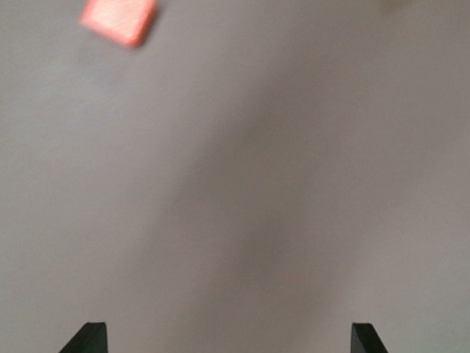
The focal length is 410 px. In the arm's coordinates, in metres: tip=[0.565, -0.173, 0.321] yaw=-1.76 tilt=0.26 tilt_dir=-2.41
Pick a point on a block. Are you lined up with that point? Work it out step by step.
Block: at (119, 10)
Going straight down, the gripper lands at: (189, 162)
Offset right in the image: about -0.058 m
Offset up in the image: about 0.161 m
Image right, in the arm's axes = (cos(yaw), sin(yaw)) = (cos(-1.76), sin(-1.76)) = (-0.188, -0.982)
Image up, in the arm's axes = (-sin(yaw), cos(yaw)) = (0.982, -0.188)
Move = offset right * image right + offset up * image up = -0.058 * (-0.188, -0.982) + 0.161 * (0.982, -0.188) = (0.169, 0.027) m
Target = tip + move = (0.565, -0.173) + (0.169, 0.027) = (0.734, -0.146) m
Distance to move = sqrt(0.169^2 + 0.027^2) = 0.171 m
Lined up (within 0.02 m)? 0.171 >= 0.02, so no
